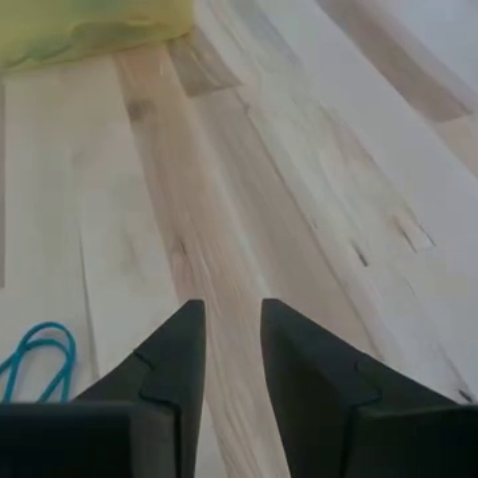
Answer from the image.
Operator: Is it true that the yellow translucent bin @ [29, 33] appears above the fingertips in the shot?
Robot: yes
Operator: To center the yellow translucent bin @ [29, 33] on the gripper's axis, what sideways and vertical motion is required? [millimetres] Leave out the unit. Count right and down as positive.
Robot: [-136, -89]
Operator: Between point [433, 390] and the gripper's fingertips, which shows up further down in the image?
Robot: point [433, 390]
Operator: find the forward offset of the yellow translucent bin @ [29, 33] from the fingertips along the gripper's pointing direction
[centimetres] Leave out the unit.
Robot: 26.5
